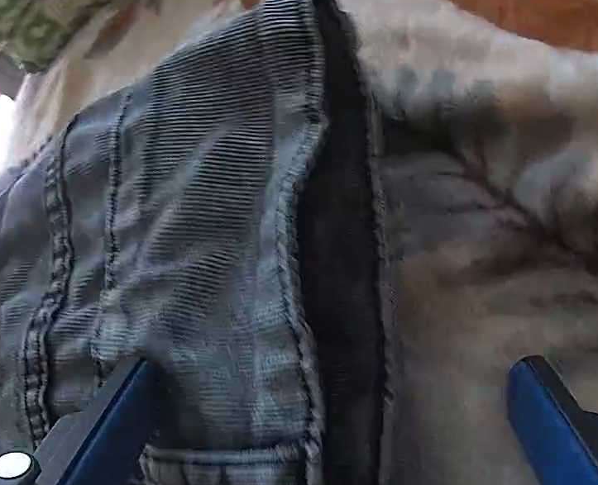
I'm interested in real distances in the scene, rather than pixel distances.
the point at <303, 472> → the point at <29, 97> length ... 546 millimeters
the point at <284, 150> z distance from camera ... 126 millimeters
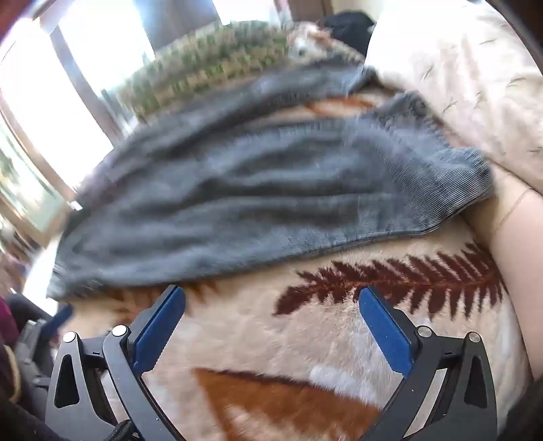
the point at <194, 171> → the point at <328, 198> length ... 155 millimeters
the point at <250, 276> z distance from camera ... 160 millimeters
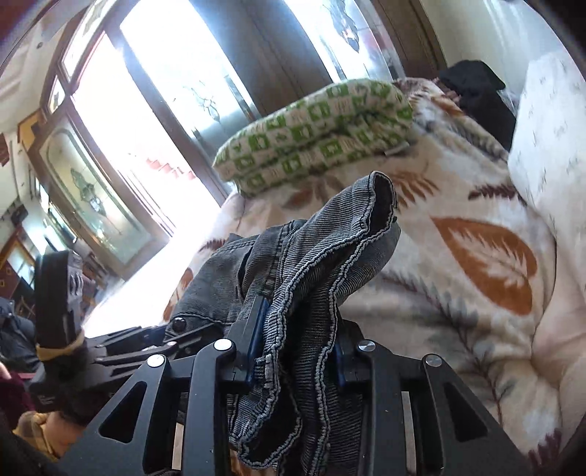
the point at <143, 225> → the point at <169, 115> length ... 1125 millimeters
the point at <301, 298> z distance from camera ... 99 millimeters
